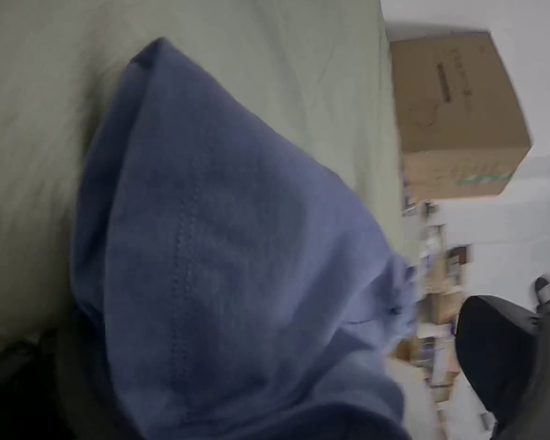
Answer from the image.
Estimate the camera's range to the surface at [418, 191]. 106.8 cm
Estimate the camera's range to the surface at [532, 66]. 72.1 cm
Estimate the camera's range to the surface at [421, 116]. 77.0 cm
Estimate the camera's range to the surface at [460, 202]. 266.5 cm
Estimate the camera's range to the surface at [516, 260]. 225.3 cm
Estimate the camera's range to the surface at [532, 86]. 84.5 cm
